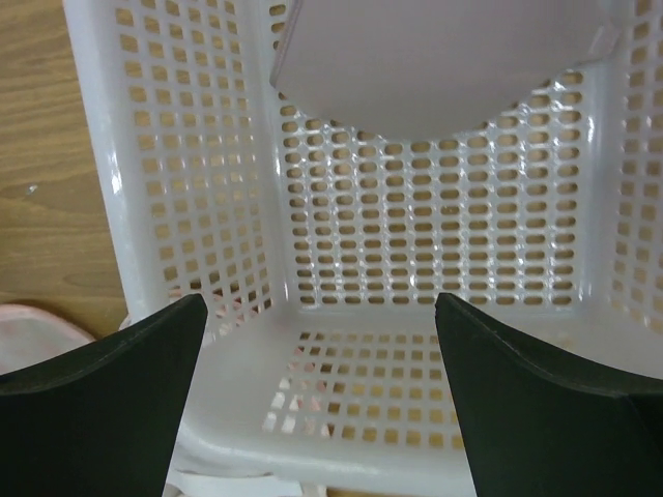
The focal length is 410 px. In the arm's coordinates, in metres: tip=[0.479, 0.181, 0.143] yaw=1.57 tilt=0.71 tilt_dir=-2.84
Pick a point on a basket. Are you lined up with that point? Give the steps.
Basket: pixel (323, 233)
Spot straight below the gripper: (370, 245)
Error right in the picture: about -0.032 m
Error up in the picture: about 0.006 m
Picture right, in the arm's axes = (cos(yaw), sin(yaw)) = (cos(1.57), sin(1.57)) = (0.001, 1.000)
Picture up, in the arm's axes = (-sin(yaw), cos(yaw)) = (-1.000, 0.001)
Move = error right * picture right + error up * picture up = -0.032 * (0.001, 1.000) + 0.006 * (-1.000, 0.001) = (-0.006, -0.032) m
Goal = tip + move = (0.479, 0.181) + (-0.006, -0.032) = (0.473, 0.149) m
Length of the move = sqrt((-0.006)^2 + (-0.032)^2) = 0.033 m
Lined up (within 0.02 m)? 0.033 >= 0.02, so no
